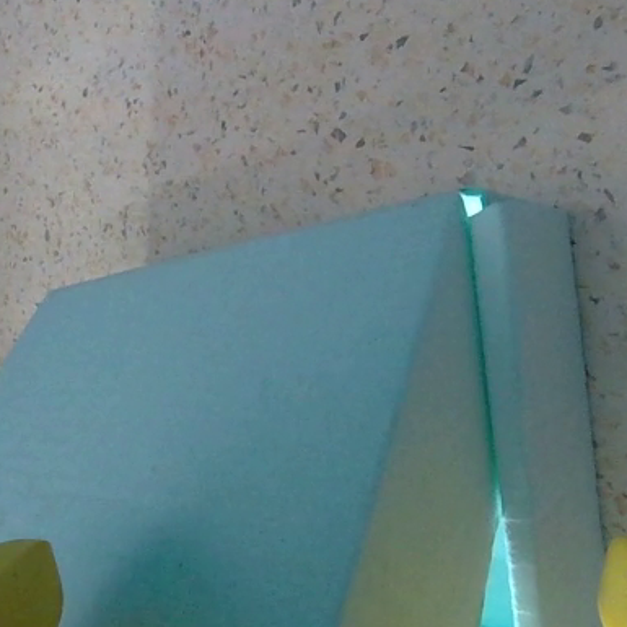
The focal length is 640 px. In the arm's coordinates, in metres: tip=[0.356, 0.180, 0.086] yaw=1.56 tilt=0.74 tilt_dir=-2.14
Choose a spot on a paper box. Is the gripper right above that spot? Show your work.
Paper box: pixel (220, 427)
Going straight down, the gripper lands at: (327, 570)
Error right in the picture ≈ -0.026 m
Error up in the picture ≈ 0.017 m
Picture right, in the arm's axes = (cos(yaw), sin(yaw)) = (cos(1.56), sin(1.56)) = (0.011, 1.000)
Picture up, in the arm's axes = (-sin(yaw), cos(yaw)) = (-1.000, 0.011)
Move = error right × picture right + error up × picture up = -0.026 × (0.011, 1.000) + 0.017 × (-1.000, 0.011) = (-0.017, -0.026) m
Target = tip + move = (0.356, 0.180) + (-0.017, -0.026) = (0.339, 0.154) m
Distance to move = √((-0.017)² + (-0.026)²) = 0.031 m
Lined up (within 0.02 m)? 0.031 ≥ 0.02, so no
